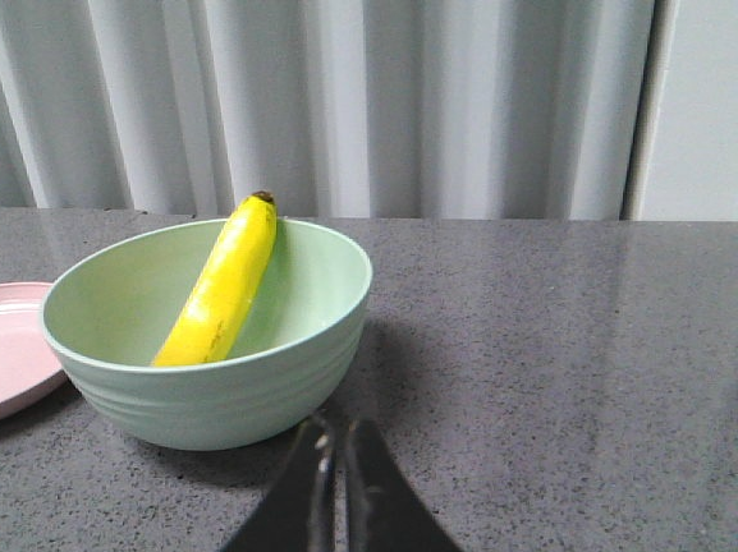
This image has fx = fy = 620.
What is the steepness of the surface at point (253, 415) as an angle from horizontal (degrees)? Roughly 70°
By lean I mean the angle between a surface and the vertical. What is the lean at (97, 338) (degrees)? Roughly 20°
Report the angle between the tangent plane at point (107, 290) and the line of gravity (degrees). Roughly 14°
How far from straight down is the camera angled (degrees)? Roughly 64°
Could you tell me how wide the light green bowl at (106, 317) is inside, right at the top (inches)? Roughly 7.5 inches
